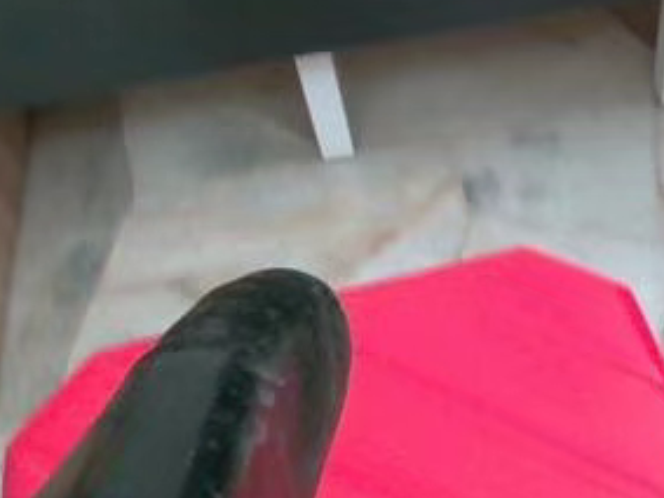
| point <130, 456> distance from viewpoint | 6 centimeters |
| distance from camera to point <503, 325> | 39 centimeters |
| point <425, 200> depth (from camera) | 106 centimeters |
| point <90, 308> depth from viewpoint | 104 centimeters |
